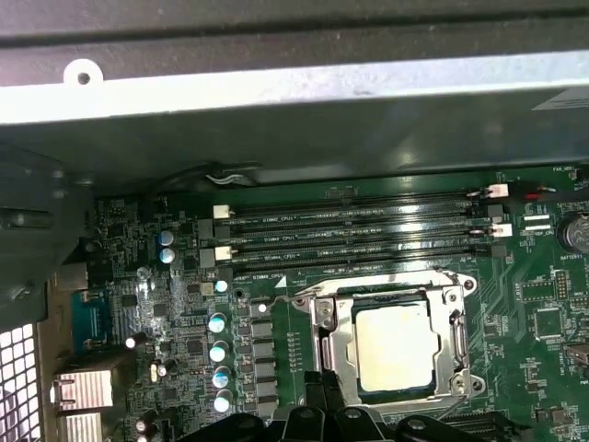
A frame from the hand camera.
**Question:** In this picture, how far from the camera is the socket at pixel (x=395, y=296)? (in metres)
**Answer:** 0.194 m

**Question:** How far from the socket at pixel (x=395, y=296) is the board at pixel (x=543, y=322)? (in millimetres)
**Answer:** 89 mm

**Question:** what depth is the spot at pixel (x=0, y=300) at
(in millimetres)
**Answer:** 120 mm

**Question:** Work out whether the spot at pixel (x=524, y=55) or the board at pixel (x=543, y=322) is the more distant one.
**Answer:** the board at pixel (x=543, y=322)

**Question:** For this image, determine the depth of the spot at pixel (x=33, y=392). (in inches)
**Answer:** 6.0 in

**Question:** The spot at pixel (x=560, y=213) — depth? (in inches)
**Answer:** 8.1 in

